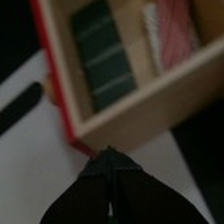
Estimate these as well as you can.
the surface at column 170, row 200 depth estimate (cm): 9.0
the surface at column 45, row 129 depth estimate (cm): 30.0
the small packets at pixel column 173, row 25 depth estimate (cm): 24.3
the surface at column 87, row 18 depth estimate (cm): 26.3
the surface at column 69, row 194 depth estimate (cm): 9.6
